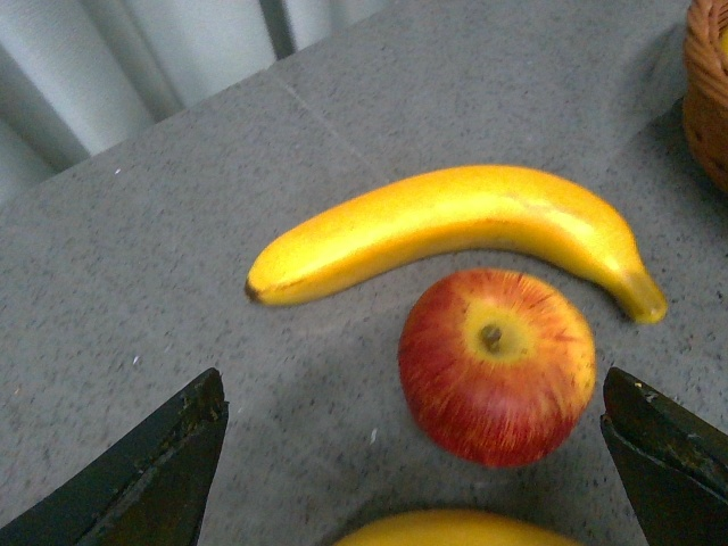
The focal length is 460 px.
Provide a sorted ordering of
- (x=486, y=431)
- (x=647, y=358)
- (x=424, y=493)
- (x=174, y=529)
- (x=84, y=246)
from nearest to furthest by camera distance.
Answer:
(x=174, y=529)
(x=486, y=431)
(x=424, y=493)
(x=647, y=358)
(x=84, y=246)

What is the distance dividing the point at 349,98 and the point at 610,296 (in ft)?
0.80

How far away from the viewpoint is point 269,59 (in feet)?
1.19

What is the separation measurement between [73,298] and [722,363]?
351 mm

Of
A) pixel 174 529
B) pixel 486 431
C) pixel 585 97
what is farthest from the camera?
pixel 585 97

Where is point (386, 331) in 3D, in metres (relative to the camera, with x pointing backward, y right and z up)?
(-0.240, 0.012, -0.027)

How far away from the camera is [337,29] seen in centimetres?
37.7

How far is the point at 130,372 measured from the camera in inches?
9.37

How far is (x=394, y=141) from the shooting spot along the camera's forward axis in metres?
0.33

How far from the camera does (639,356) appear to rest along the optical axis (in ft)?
0.71

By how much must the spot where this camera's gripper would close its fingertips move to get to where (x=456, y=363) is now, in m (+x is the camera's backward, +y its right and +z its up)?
(-0.052, 0.021, -0.010)

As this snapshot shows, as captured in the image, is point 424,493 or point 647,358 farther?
point 647,358

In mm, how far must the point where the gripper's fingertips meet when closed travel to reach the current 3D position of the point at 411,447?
119

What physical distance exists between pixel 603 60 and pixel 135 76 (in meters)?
0.36

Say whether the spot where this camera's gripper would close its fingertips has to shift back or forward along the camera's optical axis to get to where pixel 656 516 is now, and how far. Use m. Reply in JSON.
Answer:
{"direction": "back", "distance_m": 0.021}

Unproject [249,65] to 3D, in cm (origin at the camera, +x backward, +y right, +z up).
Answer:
(-35.3, -8.9, 16.8)

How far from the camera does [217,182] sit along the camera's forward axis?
325 mm

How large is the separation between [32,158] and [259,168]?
16.9 cm

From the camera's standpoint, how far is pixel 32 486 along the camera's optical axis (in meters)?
0.21

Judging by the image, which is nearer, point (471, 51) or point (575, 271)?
point (575, 271)

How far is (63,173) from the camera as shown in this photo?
0.35 metres

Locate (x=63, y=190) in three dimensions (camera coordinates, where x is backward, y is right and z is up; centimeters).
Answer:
(-33.7, -22.5, 6.7)

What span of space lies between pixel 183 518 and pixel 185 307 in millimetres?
194

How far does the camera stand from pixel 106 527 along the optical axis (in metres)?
0.06

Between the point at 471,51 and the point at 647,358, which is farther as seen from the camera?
the point at 471,51

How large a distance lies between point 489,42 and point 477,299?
0.31 meters

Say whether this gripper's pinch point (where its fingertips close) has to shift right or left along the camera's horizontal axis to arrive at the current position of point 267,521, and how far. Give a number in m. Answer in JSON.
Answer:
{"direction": "left", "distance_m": 0.051}
